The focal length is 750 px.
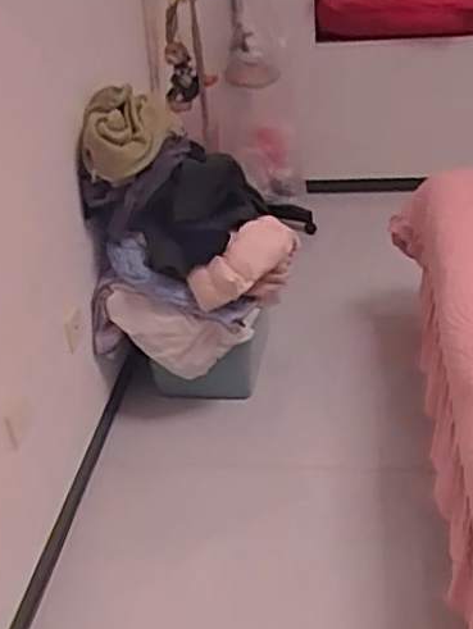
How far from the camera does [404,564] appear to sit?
175.4 centimetres

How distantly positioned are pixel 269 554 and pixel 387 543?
0.934ft

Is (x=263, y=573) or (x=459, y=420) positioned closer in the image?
(x=459, y=420)

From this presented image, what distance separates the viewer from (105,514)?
188.8 cm

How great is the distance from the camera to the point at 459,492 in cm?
136.9

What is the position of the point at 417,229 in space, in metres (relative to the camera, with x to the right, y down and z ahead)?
(0.494, -0.231, 2.026)

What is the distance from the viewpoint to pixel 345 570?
1805 mm

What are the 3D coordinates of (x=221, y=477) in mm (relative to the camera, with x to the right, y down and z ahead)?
(-39, 416, 1943)

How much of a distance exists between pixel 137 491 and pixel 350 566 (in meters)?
0.556

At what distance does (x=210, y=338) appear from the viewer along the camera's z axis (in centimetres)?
186.5

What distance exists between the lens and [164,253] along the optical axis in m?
1.839

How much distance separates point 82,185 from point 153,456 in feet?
2.343

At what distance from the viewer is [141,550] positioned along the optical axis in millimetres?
1854

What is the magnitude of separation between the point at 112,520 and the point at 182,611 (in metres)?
0.277

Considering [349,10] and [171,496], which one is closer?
[171,496]

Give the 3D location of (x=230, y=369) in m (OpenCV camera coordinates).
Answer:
(-0.016, 0.140, 1.926)

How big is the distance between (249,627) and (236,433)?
1.551 ft

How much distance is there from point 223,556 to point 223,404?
394 mm

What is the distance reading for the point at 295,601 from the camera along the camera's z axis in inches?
70.31

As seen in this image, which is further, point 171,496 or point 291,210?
point 291,210

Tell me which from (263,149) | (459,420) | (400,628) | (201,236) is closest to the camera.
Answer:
(459,420)

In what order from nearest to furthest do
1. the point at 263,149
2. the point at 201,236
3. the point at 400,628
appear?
the point at 400,628, the point at 201,236, the point at 263,149

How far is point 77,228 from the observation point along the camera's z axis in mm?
1788
